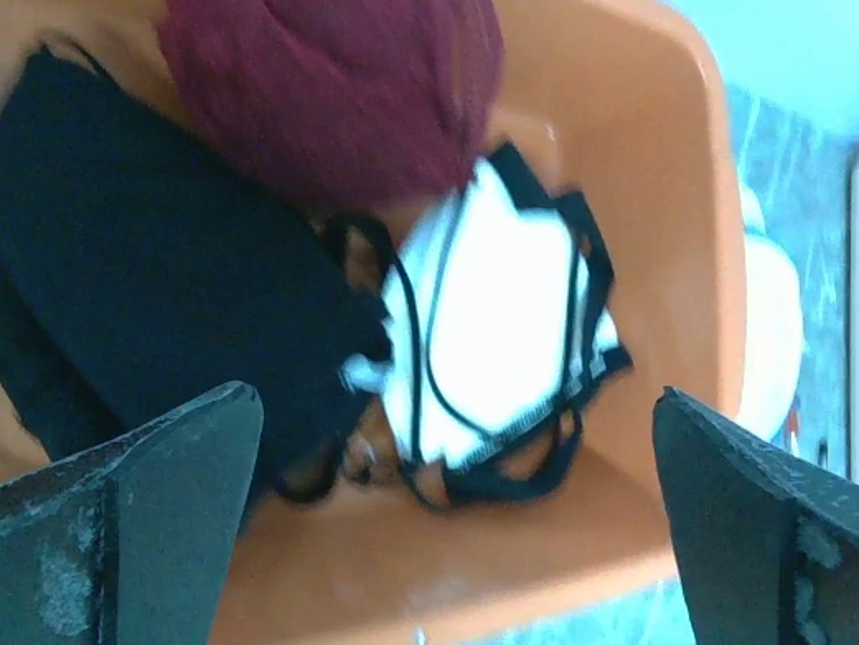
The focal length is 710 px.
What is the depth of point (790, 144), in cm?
60.1
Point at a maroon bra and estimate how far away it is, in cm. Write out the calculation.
Location: (332, 53)
Endpoints: (168, 62), (502, 62)
Apparent size = 502 - 168 = 334 px
True size ~ 12.5 cm
Depth = focal length * true size / apparent size = 710 * 12.5 / 334 = 26.6 cm
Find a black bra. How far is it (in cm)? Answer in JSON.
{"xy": [132, 294], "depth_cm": 22.0}
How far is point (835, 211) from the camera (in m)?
0.637
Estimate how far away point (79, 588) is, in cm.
8.3
